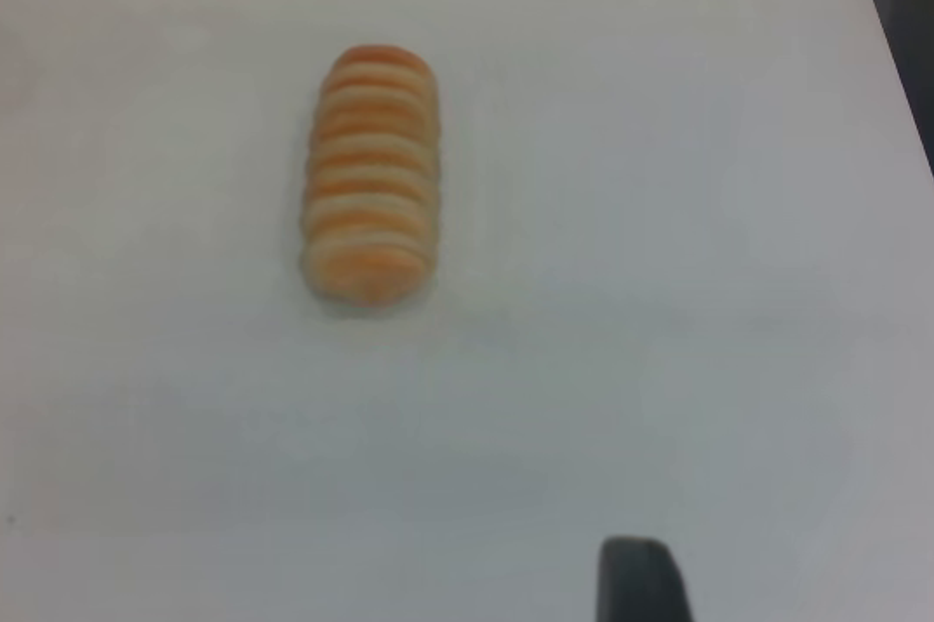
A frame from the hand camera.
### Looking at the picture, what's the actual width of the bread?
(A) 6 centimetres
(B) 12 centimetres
A

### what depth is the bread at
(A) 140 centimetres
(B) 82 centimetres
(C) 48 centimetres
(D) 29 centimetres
C

